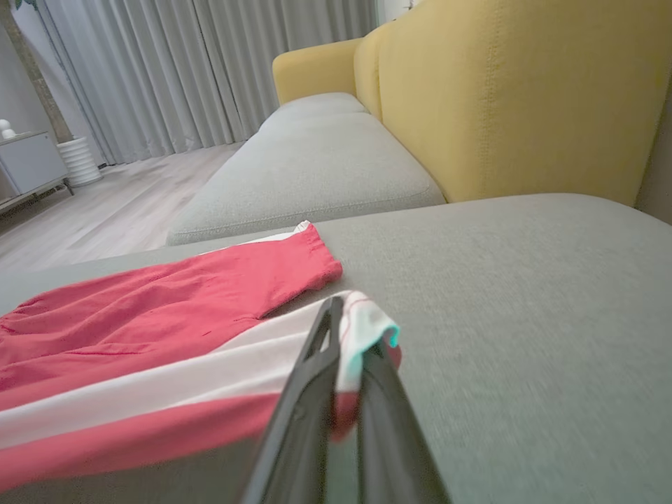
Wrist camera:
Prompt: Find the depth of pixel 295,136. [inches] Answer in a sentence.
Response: From the lens, pixel 295,136 is about 44.8 inches away.

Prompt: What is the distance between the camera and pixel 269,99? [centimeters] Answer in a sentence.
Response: Relative to the camera, pixel 269,99 sits at a depth of 359.3 centimeters.

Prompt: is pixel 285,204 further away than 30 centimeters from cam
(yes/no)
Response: Yes

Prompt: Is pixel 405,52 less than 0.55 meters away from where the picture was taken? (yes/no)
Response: No

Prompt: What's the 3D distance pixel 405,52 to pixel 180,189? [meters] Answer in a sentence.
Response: distance from pixel 405,52 to pixel 180,189 is roughly 1.891 meters

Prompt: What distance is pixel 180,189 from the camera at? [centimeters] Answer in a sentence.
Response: Along the camera's viewing axis, pixel 180,189 is 238.6 centimeters out.

